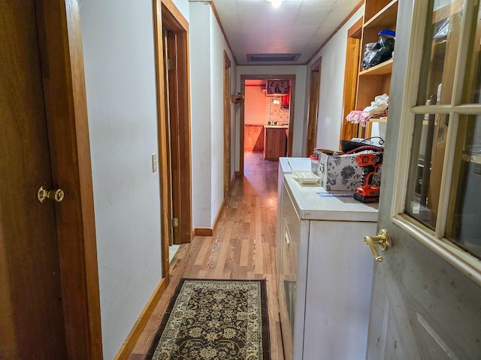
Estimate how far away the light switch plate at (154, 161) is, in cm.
190.0
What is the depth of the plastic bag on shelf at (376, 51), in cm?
195.2
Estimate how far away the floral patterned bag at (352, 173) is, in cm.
141.7
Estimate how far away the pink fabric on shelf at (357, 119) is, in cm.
220.9
